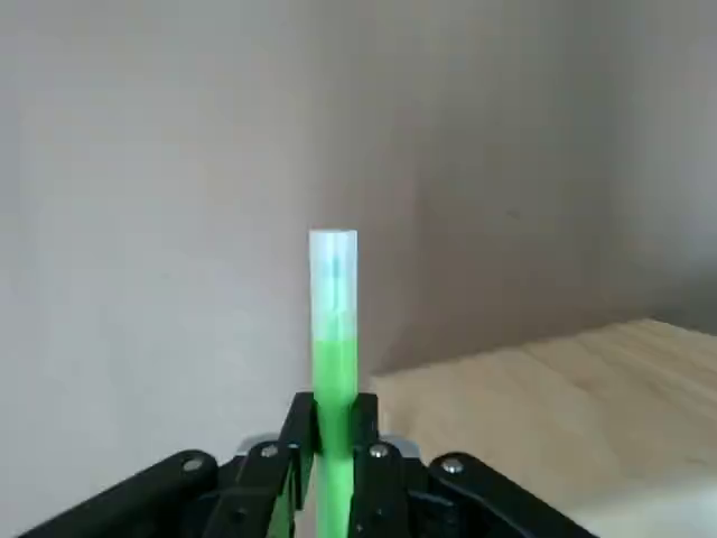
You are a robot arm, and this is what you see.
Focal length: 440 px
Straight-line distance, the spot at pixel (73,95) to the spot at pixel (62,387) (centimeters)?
24.3 cm
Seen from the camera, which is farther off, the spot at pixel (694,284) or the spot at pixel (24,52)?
the spot at pixel (694,284)
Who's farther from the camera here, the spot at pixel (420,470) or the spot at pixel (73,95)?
the spot at pixel (73,95)
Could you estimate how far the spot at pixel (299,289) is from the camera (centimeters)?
37.3 cm
